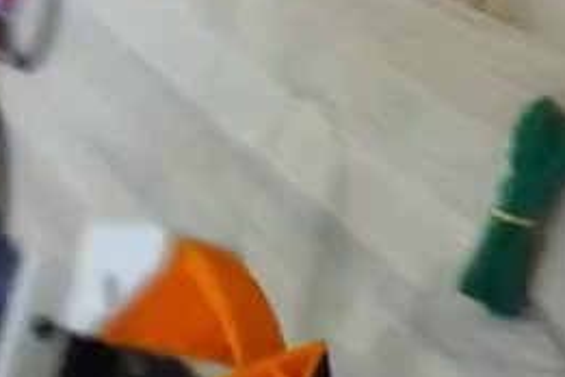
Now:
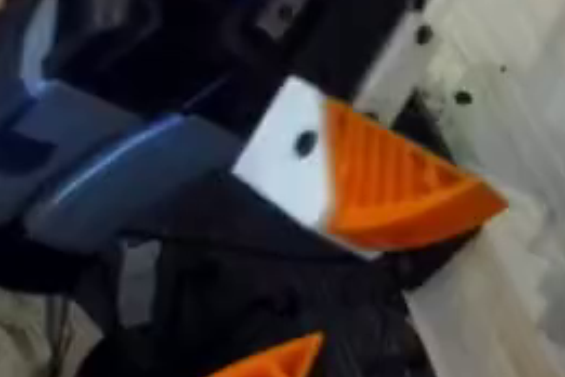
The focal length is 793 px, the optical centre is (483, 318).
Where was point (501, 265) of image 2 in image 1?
out of view
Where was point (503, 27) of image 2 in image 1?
hidden
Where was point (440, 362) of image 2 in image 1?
out of view
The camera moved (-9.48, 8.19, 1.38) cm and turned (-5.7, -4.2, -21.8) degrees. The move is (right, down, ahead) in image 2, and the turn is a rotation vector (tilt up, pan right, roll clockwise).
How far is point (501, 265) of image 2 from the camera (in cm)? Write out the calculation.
Match in image 1: out of view, so can't triangulate
Estimated depth ≈ 44.7 cm
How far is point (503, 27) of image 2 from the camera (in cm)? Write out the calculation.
Match in image 1: hidden, so can't triangulate
Estimated depth ≈ 48.9 cm
